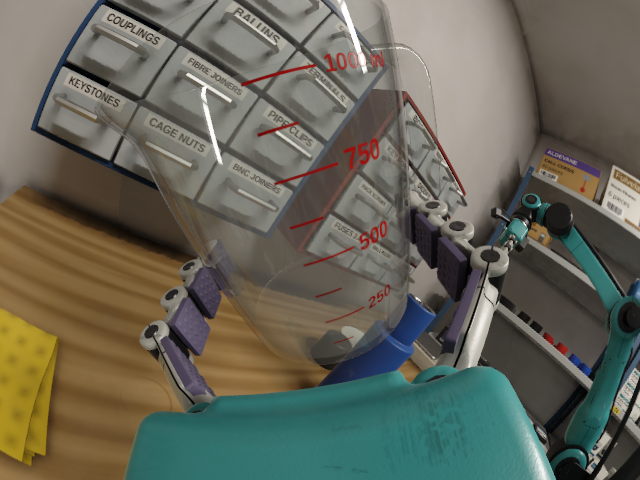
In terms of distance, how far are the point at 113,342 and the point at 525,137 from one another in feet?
6.805

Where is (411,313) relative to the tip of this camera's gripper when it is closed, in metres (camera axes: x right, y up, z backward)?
(0.129, -0.101, -0.171)

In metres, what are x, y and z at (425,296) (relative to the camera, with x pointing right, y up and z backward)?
(0.618, -0.331, -1.396)

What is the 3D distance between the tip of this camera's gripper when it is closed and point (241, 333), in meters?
0.380

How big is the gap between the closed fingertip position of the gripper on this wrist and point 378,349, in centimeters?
24.6

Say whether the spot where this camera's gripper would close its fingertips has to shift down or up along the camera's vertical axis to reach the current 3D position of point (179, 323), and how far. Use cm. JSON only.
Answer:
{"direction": "down", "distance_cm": 3.7}

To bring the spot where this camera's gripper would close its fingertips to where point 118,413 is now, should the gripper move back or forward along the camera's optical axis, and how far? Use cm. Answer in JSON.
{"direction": "forward", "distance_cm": 2.1}

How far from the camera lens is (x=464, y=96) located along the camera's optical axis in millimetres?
776

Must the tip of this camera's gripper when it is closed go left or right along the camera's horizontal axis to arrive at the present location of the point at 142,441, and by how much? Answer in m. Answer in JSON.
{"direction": "left", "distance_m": 0.032}

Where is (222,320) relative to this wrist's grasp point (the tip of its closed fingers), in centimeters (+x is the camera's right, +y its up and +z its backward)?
(-18.0, -15.6, -30.0)

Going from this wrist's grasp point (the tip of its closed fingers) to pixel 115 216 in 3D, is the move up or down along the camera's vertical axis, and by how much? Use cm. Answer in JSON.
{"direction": "up", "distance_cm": 4.9}

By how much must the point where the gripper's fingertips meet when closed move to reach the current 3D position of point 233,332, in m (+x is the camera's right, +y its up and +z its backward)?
(-0.155, -0.175, -0.290)

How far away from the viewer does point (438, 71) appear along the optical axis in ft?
2.177

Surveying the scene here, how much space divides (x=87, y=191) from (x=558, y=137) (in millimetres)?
2503

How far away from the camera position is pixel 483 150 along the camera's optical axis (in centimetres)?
100.7

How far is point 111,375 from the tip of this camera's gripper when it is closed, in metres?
0.295

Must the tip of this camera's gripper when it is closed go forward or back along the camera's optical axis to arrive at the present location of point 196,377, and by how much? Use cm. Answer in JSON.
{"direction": "back", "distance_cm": 7.8}

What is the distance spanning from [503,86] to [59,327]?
1.643 metres

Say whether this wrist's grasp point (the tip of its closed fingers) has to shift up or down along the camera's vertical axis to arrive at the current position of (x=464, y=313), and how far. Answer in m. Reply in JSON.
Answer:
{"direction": "down", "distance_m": 0.023}

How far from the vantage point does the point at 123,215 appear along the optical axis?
44.9 cm
